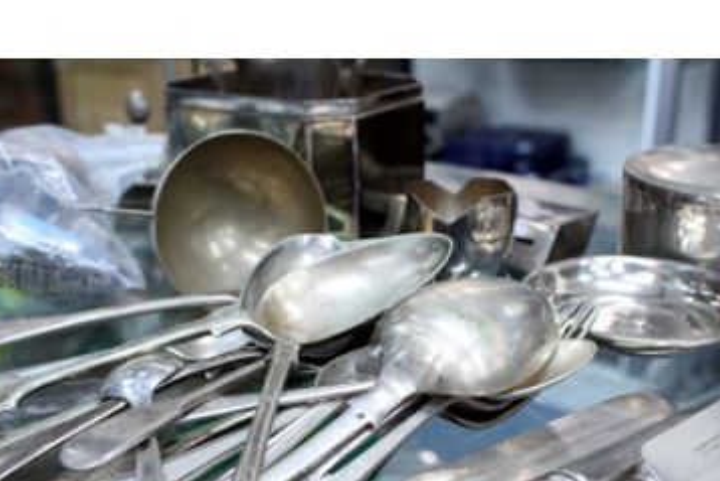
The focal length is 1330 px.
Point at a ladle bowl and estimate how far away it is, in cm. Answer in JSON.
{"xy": [230, 208], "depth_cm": 59.3}
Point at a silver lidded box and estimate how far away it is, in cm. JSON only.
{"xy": [318, 129], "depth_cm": 59.6}
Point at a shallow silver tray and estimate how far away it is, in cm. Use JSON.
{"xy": [652, 302], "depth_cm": 56.8}
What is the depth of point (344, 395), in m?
0.47
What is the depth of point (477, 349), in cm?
48.3
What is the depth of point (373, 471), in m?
0.45
